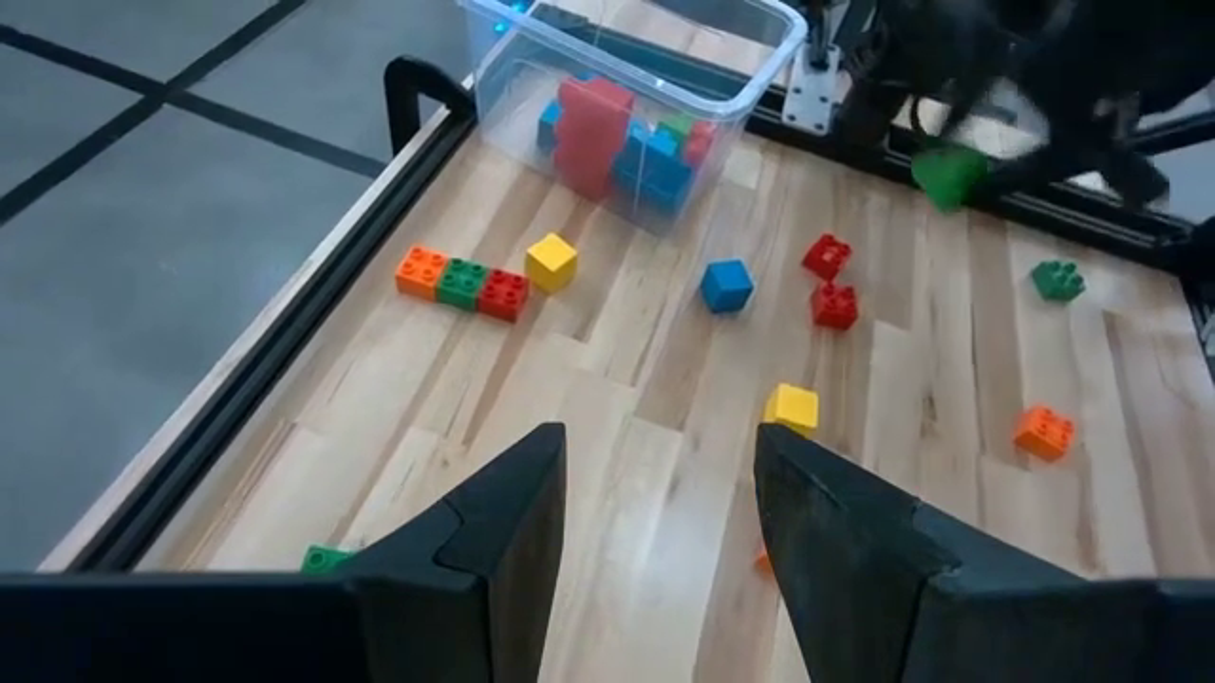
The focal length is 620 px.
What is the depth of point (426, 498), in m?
0.39
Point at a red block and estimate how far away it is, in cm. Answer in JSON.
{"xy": [832, 300], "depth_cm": 51.6}
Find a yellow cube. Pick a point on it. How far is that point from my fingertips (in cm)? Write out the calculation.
Where the fingertips would meet: pixel (668, 454), depth ≈ 11.0 cm
Yellow cube: pixel (551, 264), depth ≈ 47.9 cm
Forward = object depth - fingertip depth = 47.9 - 11.0 = 36.9 cm
Right of the fingertips ≈ -5.7 cm
Down from the fingertips ≈ -8.3 cm
Straight-line distance = sqrt(forward^2 + right^2 + down^2) = sqrt(36.9^2 + (-5.7)^2 + (-8.3)^2) = 38.2 cm
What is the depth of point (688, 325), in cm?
50.4
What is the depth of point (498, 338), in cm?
46.9
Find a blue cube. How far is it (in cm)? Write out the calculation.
Position in the image: (728, 287)
Edges: (727, 260), (727, 312)
Size in the image = 312 - 260 = 52 px
Real size ≈ 4.2 cm
Distance from the camera = focal length * real size / size in the image = 620 * 4.2 / 52 = 50.1 cm
